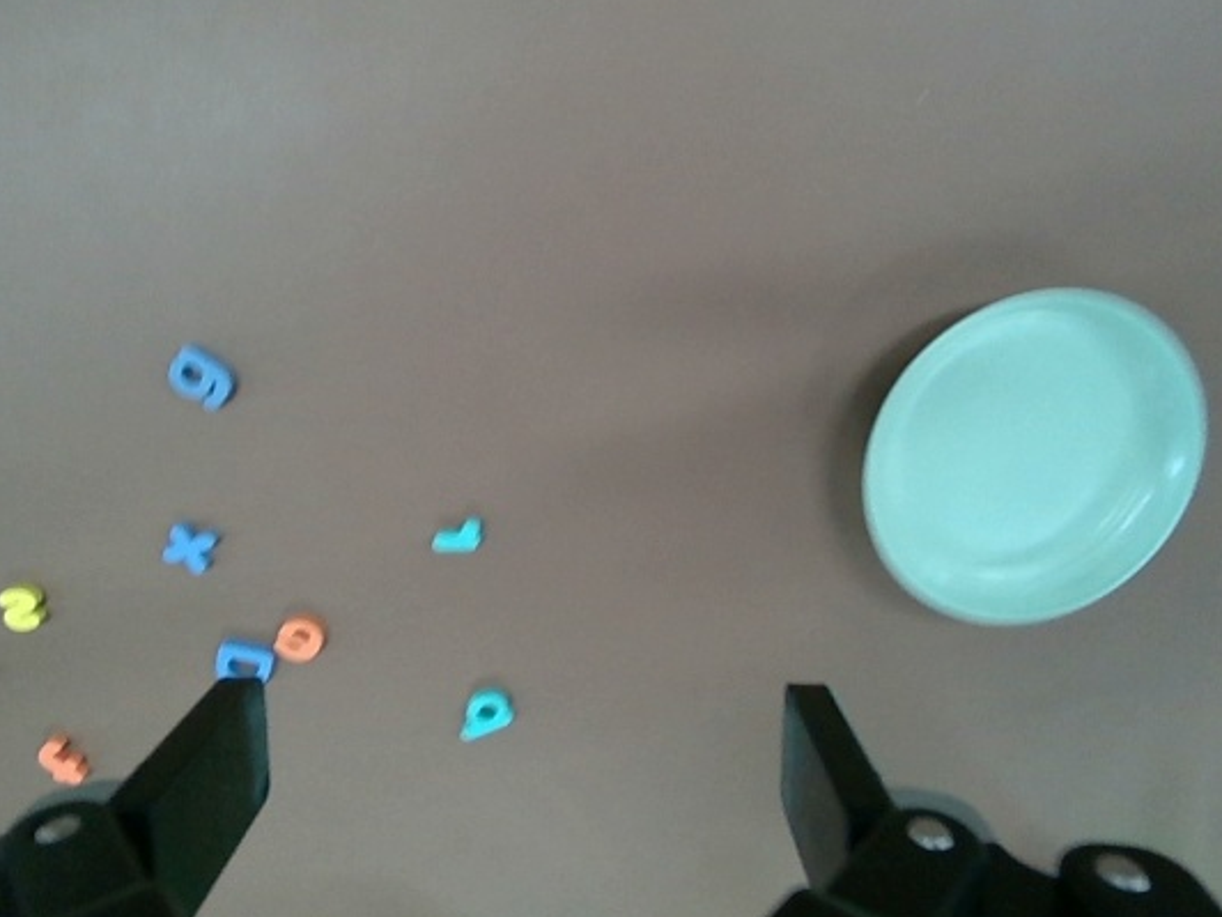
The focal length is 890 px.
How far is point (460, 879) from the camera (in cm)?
57.7
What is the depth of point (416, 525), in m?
0.511
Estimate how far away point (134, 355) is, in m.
0.475
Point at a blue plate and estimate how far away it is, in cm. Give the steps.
Pixel: (1037, 444)
Edge pixels: (905, 586), (1163, 327)
Size in the image = sqrt((1163 - 905)**2 + (586 - 327)**2) = 366 px
Real size ~ 20.2 cm
Depth = focal length * real size / size in the image = 890 * 20.2 / 366 = 49.1 cm
